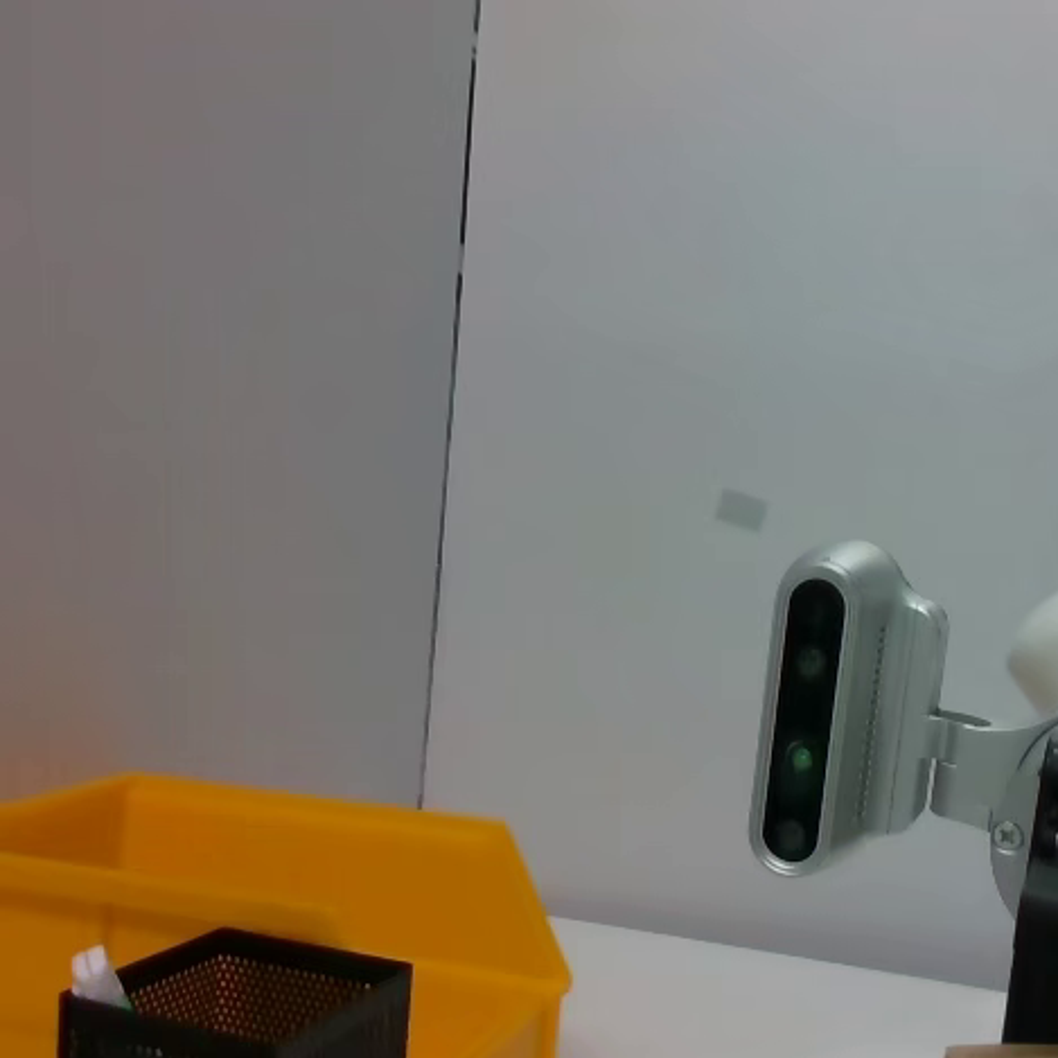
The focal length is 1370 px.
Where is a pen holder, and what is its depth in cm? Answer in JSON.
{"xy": [237, 1016], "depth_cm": 44.0}
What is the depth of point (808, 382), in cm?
84.5
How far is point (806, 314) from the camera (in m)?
0.84
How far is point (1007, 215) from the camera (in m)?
0.82
